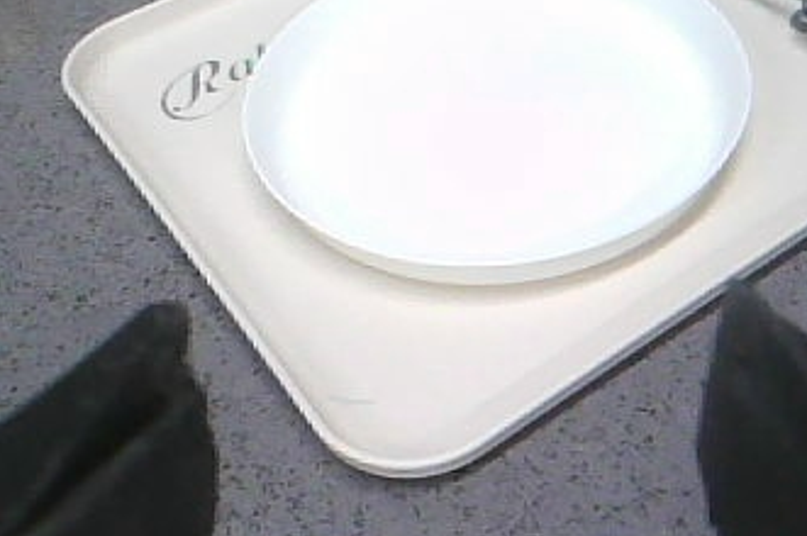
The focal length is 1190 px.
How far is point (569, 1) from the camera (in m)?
0.490
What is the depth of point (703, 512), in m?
0.323
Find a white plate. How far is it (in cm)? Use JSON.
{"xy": [483, 110], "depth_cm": 44.9}
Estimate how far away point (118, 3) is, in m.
0.541
